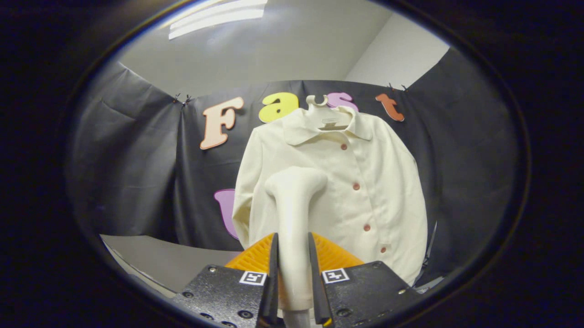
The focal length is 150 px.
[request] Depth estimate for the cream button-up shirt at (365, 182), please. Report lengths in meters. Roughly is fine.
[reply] 0.29
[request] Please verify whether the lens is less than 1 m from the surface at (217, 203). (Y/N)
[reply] Y
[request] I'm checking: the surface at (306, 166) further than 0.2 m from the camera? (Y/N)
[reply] Y
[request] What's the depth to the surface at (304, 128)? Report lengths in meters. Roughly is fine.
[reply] 0.31
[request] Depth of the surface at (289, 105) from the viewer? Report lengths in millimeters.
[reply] 751
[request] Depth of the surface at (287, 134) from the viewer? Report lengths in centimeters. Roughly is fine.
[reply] 32
